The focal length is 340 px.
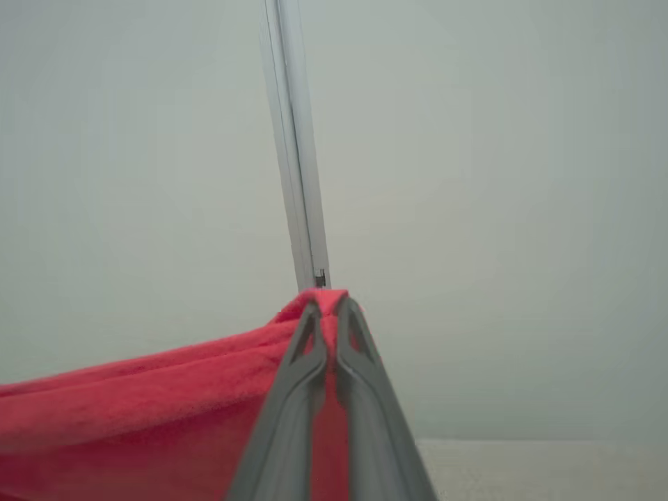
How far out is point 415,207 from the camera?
0.60 m

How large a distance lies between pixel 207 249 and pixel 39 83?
1.608 feet

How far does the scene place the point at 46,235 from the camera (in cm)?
76.3

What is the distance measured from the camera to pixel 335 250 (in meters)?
0.64

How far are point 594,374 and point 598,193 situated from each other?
311 millimetres

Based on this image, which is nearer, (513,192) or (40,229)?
(513,192)

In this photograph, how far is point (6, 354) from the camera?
0.86m

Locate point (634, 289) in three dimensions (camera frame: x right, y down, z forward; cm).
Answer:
(48.8, 6.2, 55.1)

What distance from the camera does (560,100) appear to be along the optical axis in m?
0.53

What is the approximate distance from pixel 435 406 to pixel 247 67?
2.353ft

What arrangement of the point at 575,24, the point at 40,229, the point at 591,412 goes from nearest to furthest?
1. the point at 575,24
2. the point at 591,412
3. the point at 40,229

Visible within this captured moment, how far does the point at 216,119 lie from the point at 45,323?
68.3cm

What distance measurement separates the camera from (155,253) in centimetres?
71.7

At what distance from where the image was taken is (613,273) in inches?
21.82

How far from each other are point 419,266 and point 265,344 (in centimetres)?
53.0

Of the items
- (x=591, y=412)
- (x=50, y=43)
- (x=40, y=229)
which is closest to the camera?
(x=591, y=412)

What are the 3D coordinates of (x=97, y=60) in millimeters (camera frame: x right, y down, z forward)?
(-455, -365, 662)

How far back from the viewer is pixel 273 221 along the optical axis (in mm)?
656

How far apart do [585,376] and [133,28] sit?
1.03m

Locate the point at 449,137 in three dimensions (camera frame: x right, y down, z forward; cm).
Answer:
(18.6, -18.1, 57.1)

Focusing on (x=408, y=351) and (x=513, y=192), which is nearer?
(x=513, y=192)

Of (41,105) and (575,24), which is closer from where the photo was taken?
(575,24)

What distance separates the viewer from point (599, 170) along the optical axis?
53.6 centimetres
